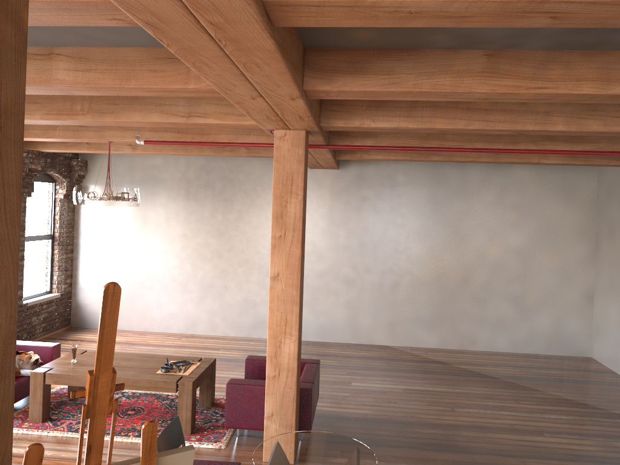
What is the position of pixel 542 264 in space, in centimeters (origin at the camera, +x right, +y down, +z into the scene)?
(401, 97, 924)

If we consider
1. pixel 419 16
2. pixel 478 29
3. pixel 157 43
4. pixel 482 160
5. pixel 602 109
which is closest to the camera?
pixel 419 16

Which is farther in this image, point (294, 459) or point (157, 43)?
point (157, 43)

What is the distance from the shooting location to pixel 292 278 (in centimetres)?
493

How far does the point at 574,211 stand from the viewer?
9.20 metres

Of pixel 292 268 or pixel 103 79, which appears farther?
pixel 292 268

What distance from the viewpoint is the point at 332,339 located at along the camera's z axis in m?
9.57

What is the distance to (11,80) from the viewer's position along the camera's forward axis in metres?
0.79

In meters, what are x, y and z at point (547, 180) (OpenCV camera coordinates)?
(4.09, -0.48, 9.24)

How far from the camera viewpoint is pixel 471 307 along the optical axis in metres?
9.35

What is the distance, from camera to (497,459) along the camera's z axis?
5192 millimetres

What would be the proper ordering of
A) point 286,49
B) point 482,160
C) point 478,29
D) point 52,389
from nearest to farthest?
point 286,49 → point 478,29 → point 52,389 → point 482,160

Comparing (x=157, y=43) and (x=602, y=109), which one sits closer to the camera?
(x=157, y=43)

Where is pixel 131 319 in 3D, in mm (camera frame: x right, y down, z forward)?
(-3307, 2075, 9915)

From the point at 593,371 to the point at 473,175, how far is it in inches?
142

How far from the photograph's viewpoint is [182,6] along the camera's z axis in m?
1.97

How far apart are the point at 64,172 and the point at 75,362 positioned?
461 cm

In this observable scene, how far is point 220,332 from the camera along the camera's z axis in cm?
976

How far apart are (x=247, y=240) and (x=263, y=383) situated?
15.0 feet

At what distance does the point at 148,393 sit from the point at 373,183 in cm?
505

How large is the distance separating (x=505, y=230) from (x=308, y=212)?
11.3ft

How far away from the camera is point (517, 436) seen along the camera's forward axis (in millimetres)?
5738

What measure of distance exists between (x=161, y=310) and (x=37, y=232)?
253 cm
